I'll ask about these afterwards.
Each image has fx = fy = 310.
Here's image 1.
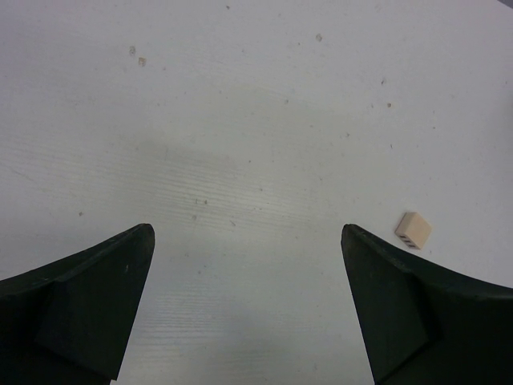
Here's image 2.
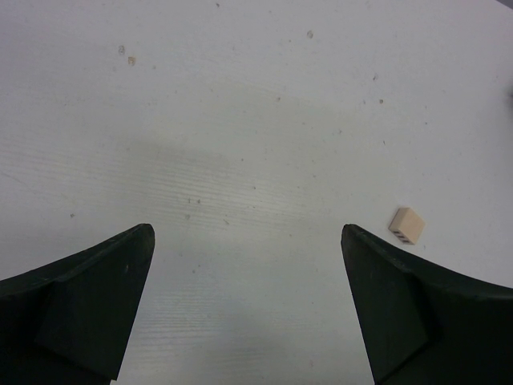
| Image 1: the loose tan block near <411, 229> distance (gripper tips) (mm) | 267 |
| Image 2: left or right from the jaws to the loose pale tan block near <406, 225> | right |
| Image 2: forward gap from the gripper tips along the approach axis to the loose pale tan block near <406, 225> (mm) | 126 |
